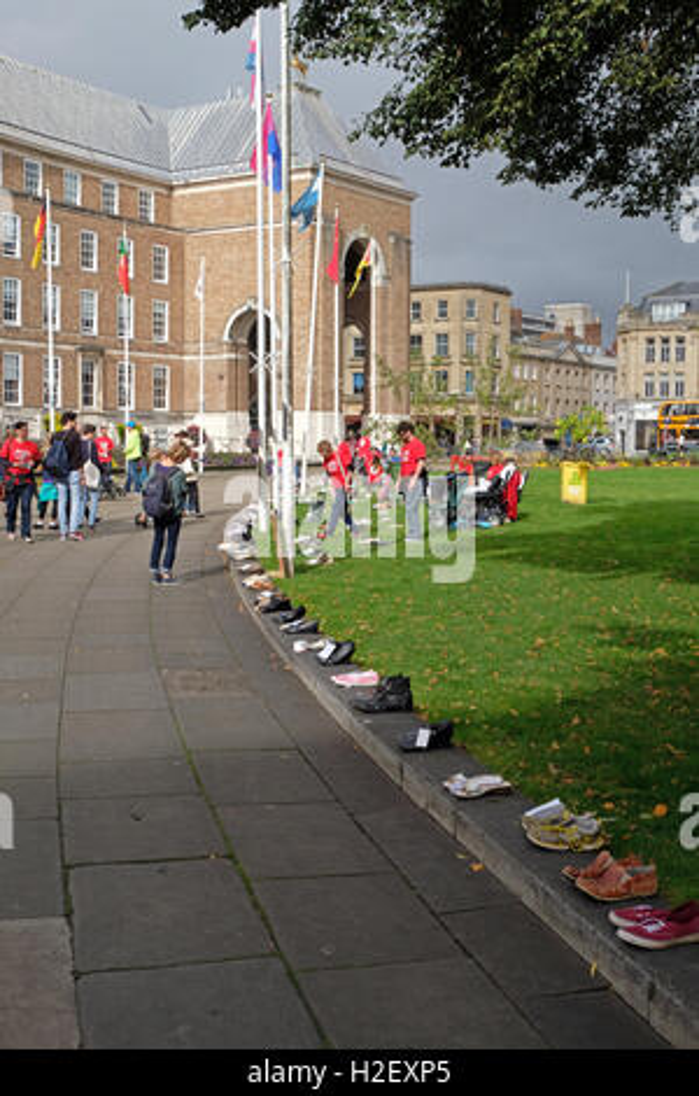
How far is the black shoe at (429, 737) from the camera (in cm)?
595.3
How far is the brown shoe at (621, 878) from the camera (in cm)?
398.2
